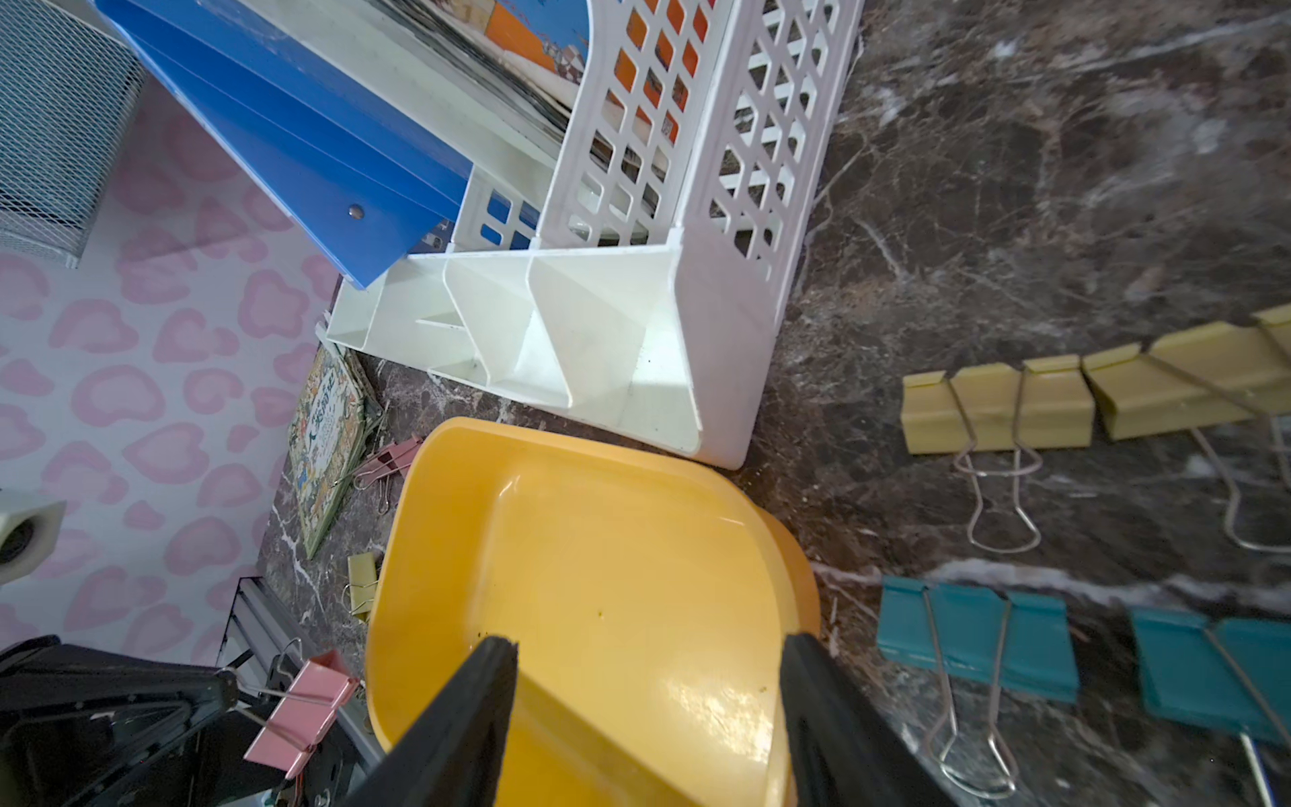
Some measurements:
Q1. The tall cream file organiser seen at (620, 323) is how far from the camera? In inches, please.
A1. 9.9 in

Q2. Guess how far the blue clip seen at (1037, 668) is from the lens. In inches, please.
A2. 5.1 in

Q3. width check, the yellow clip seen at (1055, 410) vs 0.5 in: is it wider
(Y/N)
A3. Y

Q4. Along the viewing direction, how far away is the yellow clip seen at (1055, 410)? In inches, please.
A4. 5.5 in

